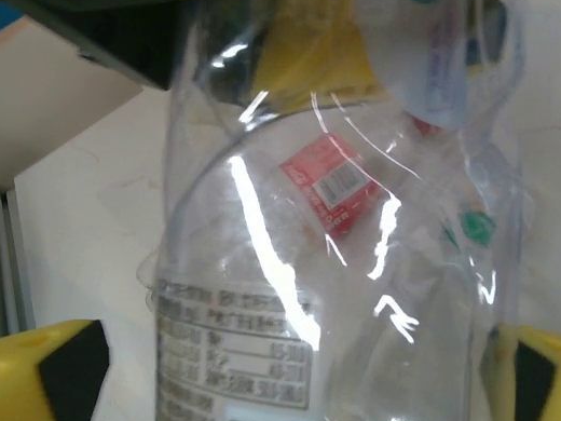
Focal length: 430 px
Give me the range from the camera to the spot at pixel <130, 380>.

~29 cm

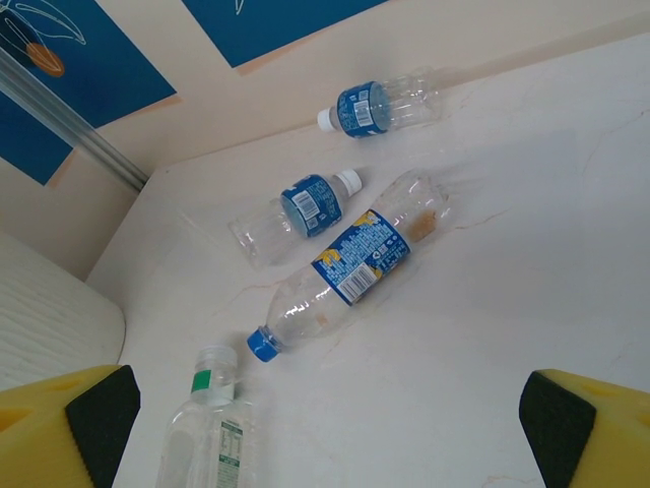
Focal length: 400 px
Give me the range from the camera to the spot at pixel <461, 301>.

~34 cm

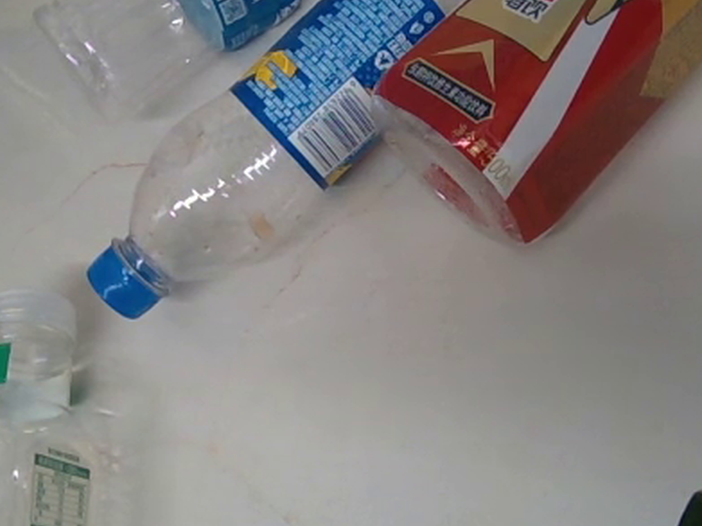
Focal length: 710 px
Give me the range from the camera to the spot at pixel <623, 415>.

~22 cm

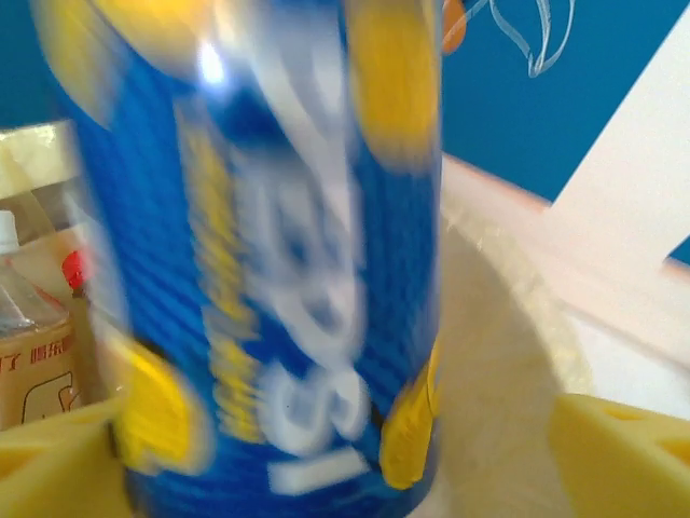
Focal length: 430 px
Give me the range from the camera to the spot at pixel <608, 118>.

~39 cm

